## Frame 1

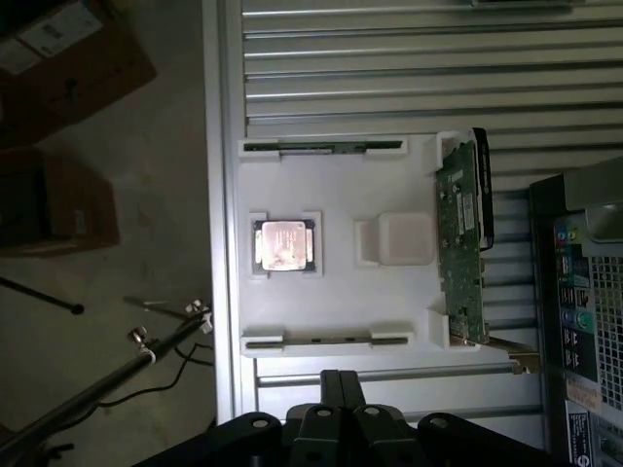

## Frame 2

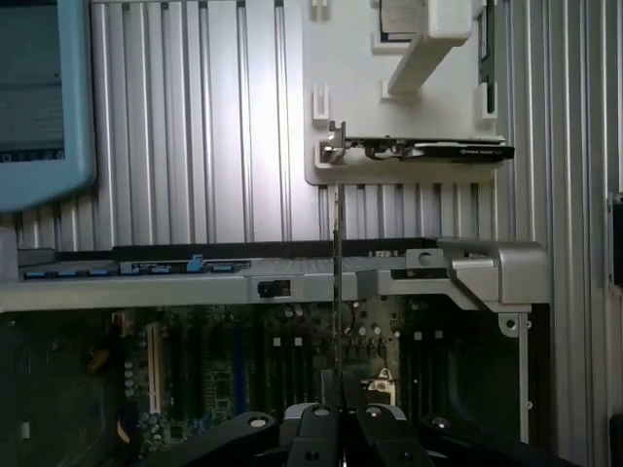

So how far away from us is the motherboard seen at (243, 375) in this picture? 38.5 centimetres
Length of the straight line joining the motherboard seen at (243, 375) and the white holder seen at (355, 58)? 34.1 centimetres
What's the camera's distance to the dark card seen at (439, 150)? 32.2 centimetres
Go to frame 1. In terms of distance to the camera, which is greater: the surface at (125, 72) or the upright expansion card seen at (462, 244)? The surface at (125, 72)
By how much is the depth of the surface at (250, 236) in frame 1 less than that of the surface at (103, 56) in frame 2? 6.4 centimetres
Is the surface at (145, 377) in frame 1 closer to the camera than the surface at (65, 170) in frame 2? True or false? False
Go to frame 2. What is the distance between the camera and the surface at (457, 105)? 39.2 centimetres
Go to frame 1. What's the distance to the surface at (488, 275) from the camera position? 35.5 centimetres
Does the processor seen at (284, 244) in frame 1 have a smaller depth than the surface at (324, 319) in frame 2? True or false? True
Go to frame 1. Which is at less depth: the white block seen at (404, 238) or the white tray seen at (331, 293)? The white block
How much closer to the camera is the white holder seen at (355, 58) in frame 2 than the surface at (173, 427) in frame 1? 79.2 centimetres
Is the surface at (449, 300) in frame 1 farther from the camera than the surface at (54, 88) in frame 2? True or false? False
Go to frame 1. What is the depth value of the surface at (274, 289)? 34.1 centimetres
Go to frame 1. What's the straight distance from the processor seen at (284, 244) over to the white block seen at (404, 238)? 14.7 centimetres
